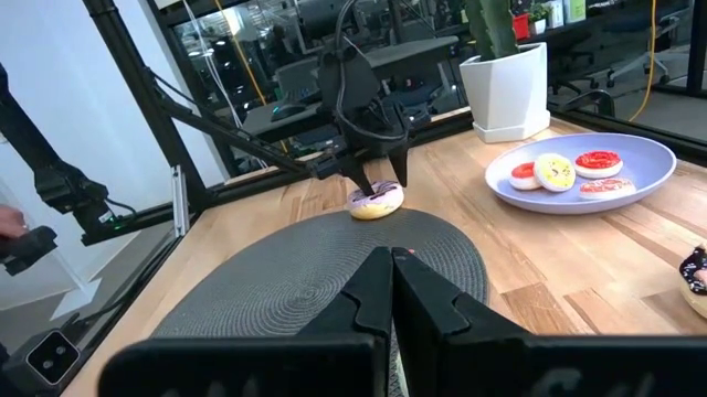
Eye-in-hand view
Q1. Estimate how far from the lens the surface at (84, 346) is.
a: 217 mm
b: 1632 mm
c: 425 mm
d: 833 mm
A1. c

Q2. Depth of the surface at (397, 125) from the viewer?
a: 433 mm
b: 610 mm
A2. a

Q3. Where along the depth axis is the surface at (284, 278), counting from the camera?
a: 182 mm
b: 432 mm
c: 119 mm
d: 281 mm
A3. b

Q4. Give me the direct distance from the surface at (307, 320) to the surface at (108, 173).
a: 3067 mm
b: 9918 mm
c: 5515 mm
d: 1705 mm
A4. a

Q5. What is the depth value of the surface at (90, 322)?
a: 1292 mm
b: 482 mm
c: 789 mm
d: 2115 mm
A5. b

